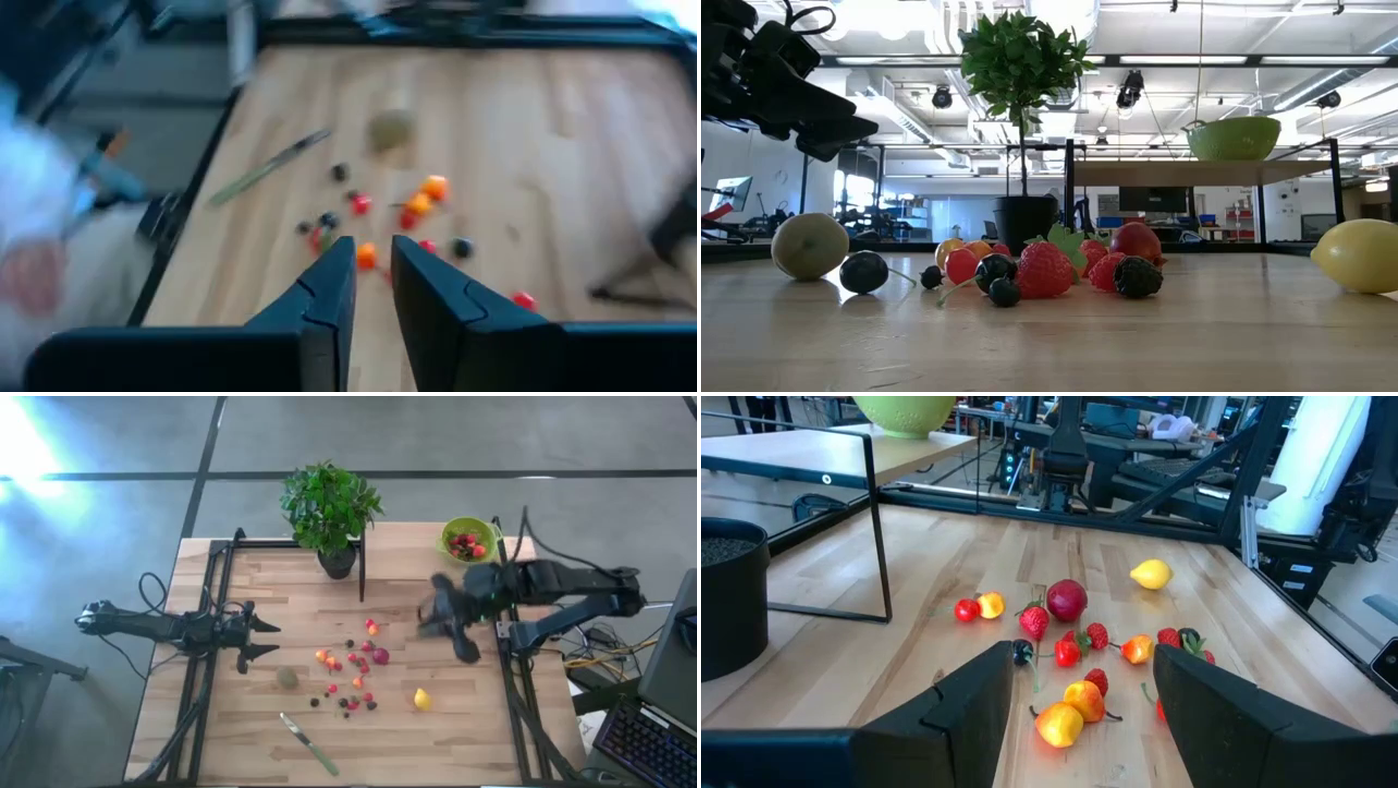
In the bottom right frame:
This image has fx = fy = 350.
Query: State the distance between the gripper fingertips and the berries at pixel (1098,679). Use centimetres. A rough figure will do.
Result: I'd put it at 20 cm.
